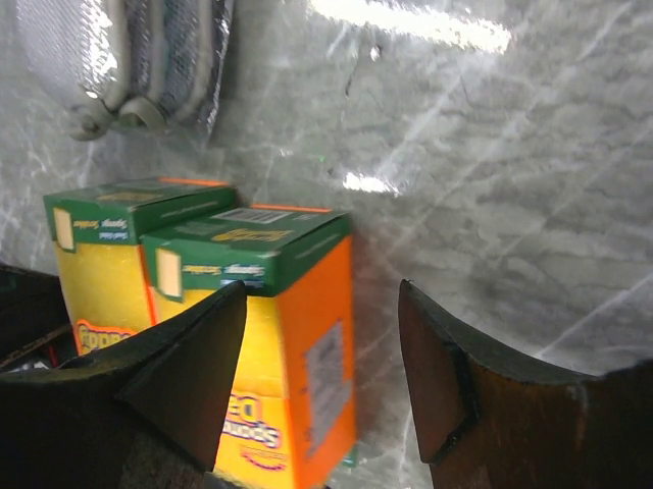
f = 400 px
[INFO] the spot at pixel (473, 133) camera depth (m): 0.163
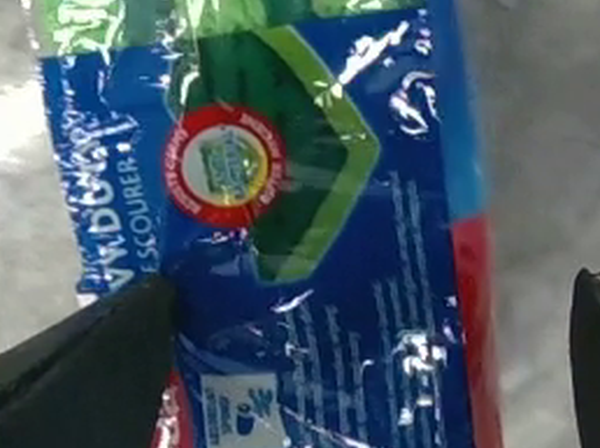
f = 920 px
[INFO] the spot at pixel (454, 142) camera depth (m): 0.140
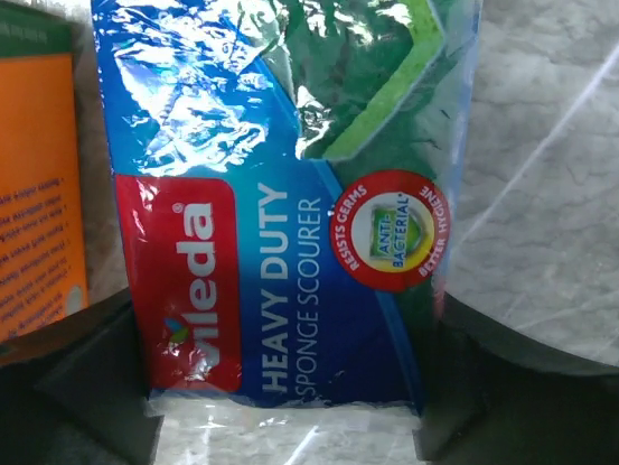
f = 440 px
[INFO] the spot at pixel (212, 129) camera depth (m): 0.079
